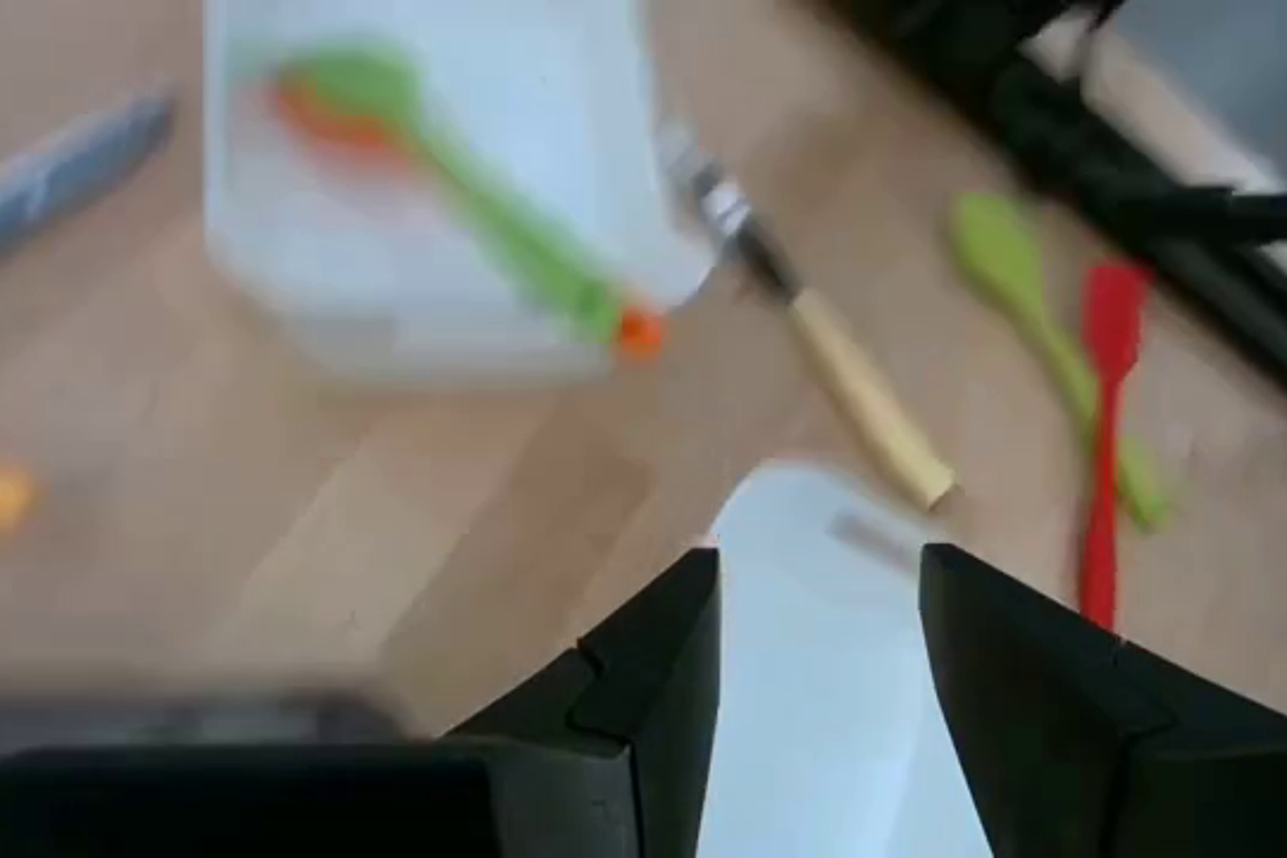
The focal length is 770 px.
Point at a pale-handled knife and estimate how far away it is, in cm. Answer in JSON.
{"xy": [77, 165], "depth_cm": 26.2}
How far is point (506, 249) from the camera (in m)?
0.232
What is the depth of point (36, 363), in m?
0.243
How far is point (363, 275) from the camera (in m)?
0.291
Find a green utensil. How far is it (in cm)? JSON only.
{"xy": [992, 241], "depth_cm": 42.1}
